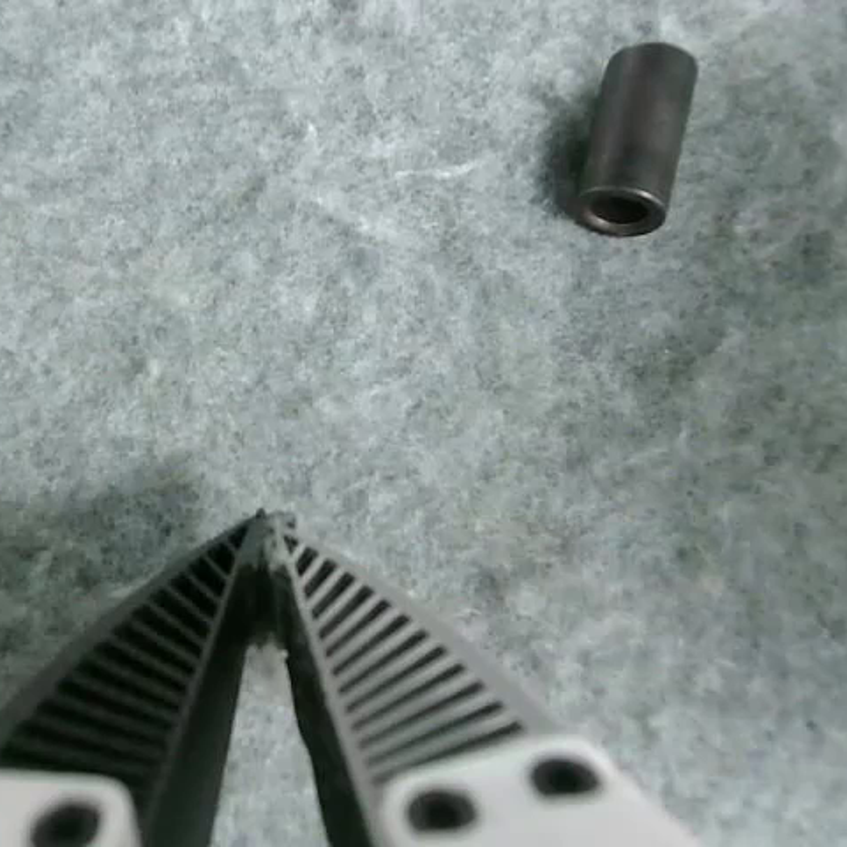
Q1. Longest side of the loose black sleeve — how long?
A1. 3.7 cm

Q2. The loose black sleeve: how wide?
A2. 1.7 cm

